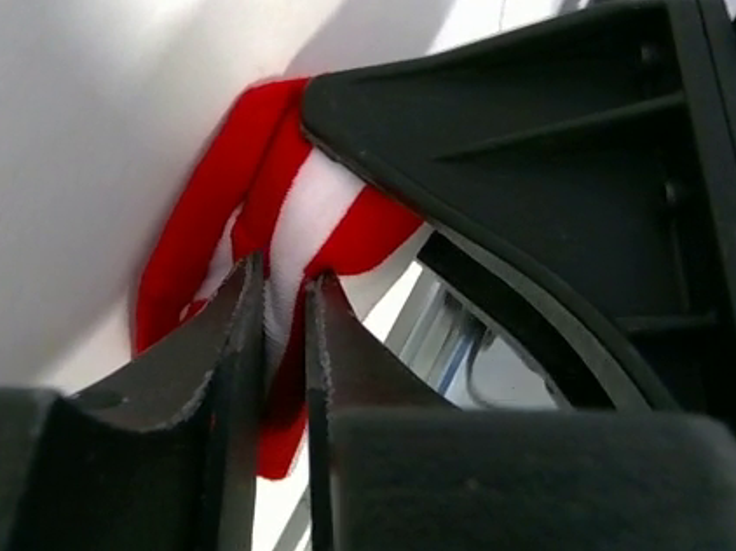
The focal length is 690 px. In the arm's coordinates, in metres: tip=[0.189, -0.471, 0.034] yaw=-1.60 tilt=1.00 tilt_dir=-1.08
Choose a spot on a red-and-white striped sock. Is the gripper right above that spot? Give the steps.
Red-and-white striped sock: at (267, 192)
Going straight down, the gripper lands at: (289, 277)
Error right in the picture ~ 0.005 m (as if seen from straight overhead; perspective puts the point's pixel left of the landing spot)
Error up in the picture ~ 0.016 m
Picture right, in the arm's axes = (cos(yaw), sin(yaw)) = (cos(-1.60), sin(-1.60)) = (-0.029, -1.000)
Picture up, in the arm's axes = (-sin(yaw), cos(yaw)) = (1.000, -0.029)
Move = error right * picture right + error up * picture up = 0.005 * (-0.029, -1.000) + 0.016 * (1.000, -0.029) = (0.016, -0.005) m
New position = tip + move = (0.189, -0.471) + (0.016, -0.005) = (0.205, -0.476) m
Length of the move = sqrt(0.016**2 + (-0.005)**2) = 0.017 m
Lined up (within 0.02 m)? 0.017 < 0.02, so yes
